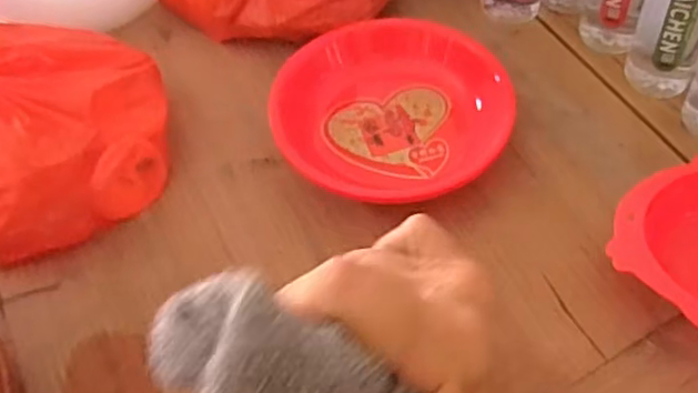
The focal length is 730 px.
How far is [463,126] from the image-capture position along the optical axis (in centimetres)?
59.2

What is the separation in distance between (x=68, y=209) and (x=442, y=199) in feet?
0.88

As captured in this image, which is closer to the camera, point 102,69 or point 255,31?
point 102,69

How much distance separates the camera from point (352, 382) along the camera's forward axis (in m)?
0.20

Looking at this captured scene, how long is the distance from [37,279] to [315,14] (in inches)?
12.04

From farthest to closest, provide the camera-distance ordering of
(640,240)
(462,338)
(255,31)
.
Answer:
(255,31), (640,240), (462,338)

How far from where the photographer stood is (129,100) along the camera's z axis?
585 millimetres

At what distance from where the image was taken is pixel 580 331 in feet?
1.64

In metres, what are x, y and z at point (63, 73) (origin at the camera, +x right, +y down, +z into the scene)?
(-0.204, -0.091, 0.568)

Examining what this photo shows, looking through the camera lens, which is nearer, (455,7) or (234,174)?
(234,174)

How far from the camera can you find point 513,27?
0.69 metres

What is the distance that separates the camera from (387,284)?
21.8 centimetres

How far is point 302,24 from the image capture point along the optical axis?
0.67 meters

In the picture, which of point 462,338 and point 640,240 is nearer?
point 462,338

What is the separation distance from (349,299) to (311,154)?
0.36 meters

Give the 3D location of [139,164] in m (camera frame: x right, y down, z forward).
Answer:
(-0.153, -0.025, 0.580)

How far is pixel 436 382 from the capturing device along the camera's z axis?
0.701 feet

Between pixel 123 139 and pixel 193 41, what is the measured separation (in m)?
0.17

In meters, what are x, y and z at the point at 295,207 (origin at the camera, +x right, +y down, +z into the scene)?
(-0.038, 0.007, 0.591)

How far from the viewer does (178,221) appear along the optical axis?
587mm

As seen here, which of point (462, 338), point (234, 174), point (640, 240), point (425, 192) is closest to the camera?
point (462, 338)

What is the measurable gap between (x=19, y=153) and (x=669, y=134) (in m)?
0.50

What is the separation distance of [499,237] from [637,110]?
182mm
